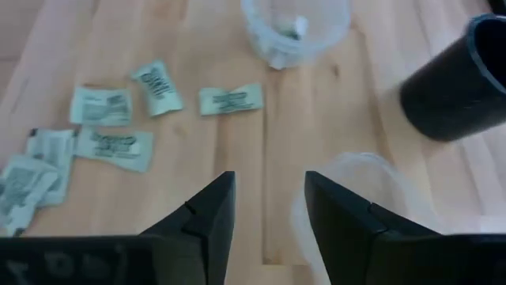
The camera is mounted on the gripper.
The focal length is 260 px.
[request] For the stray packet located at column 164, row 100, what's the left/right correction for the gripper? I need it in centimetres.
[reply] 8.8 cm to the left.
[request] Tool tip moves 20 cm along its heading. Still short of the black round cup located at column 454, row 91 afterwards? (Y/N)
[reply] N.
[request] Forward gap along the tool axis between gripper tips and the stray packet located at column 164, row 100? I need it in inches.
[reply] ~5.1 in.
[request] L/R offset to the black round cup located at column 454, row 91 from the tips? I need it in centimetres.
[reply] 17.2 cm to the right.
